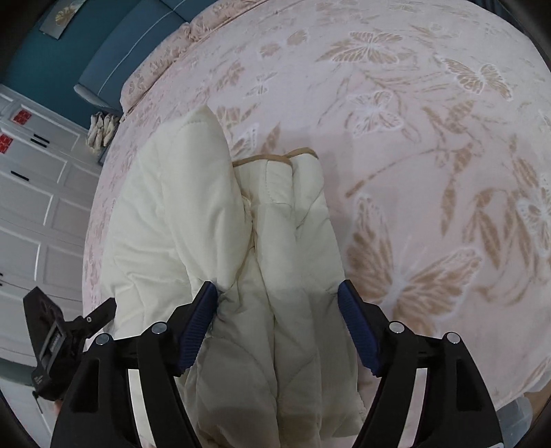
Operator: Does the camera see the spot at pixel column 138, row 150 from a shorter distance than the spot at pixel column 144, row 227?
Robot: No
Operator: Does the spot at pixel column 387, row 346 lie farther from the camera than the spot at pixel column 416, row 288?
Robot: No
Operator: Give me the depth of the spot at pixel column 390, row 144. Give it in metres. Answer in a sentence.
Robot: The image puts the spot at pixel column 390, row 144 at a depth of 0.157 m.
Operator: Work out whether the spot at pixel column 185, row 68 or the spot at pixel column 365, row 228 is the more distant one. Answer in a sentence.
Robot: When the spot at pixel column 185, row 68 and the spot at pixel column 365, row 228 are compared by camera distance, the farther is the spot at pixel column 185, row 68.
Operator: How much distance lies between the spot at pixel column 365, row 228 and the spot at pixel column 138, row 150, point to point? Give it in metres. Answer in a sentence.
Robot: Measured in 3D, the distance from the spot at pixel column 365, row 228 to the spot at pixel column 138, row 150 is 0.660 m.
